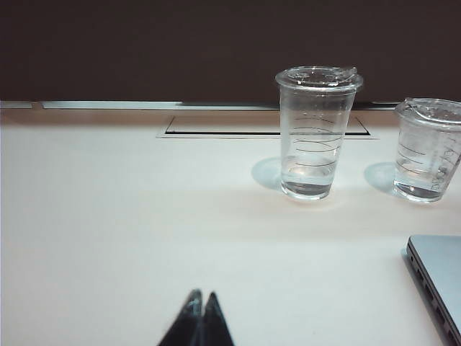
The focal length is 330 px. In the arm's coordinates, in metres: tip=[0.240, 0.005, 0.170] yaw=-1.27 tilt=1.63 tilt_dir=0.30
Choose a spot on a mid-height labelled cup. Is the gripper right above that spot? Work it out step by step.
Mid-height labelled cup: pixel (318, 94)
Spot straight below the gripper: below the image
Offset right in the image ≈ 0.090 m
Offset up in the image ≈ 0.269 m
Image right, in the arm's axes = (cos(yaw), sin(yaw)) = (cos(-1.27), sin(-1.27)) = (0.296, -0.955)
Image up, in the arm's axes = (-sin(yaw), cos(yaw)) = (0.955, 0.296)
Move = offset right · image right + offset up · image up = 0.090 · (0.296, -0.955) + 0.269 · (0.955, 0.296) = (0.284, -0.006) m
New position = tip + move = (0.240, 0.005) + (0.284, -0.006) = (0.524, -0.001) m
Length of the move = √(0.284² + (-0.006)²) = 0.284 m
Lined up (within 0.02 m)? 0.284 ≥ 0.02, so no
